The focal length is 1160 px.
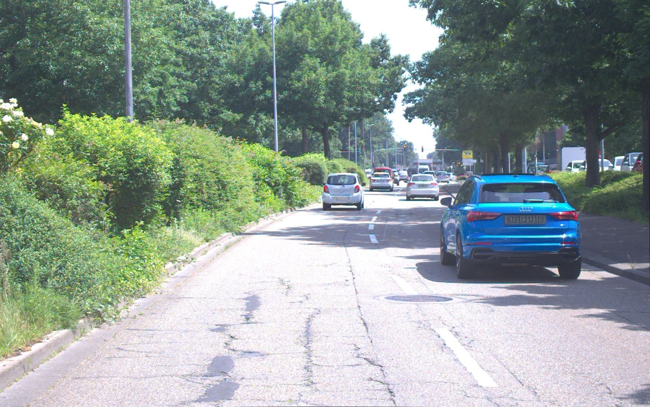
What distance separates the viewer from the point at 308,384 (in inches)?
333

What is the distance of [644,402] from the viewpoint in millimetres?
7974

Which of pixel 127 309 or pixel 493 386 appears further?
pixel 127 309

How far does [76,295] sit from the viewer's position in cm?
1095

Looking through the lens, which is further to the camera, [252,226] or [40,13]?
[40,13]

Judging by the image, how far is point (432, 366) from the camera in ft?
30.6

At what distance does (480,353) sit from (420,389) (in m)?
1.82

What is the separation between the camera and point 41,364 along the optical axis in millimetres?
9141

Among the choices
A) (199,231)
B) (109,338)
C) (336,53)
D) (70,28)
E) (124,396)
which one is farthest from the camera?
(336,53)

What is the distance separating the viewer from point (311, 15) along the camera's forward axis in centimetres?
7888

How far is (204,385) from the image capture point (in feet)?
27.5

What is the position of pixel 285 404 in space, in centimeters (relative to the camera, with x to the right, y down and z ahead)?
(-25, 136, 777)

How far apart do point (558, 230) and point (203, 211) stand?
44.5 feet

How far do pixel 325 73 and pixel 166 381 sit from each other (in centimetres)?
6523

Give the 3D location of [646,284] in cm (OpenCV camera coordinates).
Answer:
(461, 120, 1650)

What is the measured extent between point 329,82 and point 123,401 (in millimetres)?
66119

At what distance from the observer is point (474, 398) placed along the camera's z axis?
800 cm

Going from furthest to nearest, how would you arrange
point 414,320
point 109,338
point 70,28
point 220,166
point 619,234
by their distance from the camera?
point 70,28, point 220,166, point 619,234, point 414,320, point 109,338

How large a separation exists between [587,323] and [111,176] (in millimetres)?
10386

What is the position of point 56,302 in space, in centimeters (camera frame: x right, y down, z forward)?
(-237, 90, 1031)

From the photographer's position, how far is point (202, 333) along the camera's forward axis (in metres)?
11.2

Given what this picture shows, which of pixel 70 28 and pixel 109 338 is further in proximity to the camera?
pixel 70 28

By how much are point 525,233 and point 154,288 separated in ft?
16.9
